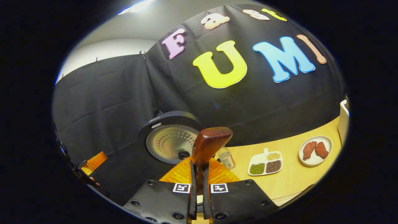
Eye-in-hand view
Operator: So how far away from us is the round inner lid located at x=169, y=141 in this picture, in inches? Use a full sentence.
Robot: Seen from the camera, the round inner lid located at x=169, y=141 lies at a depth of 10.7 in.
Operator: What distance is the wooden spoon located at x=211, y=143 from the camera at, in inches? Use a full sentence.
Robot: From the look of it, the wooden spoon located at x=211, y=143 is 3.2 in from the camera.
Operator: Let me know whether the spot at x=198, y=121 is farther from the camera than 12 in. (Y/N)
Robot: N.
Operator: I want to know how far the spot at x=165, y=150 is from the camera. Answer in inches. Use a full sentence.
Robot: In camera coordinates, the spot at x=165, y=150 has a depth of 11.2 in.
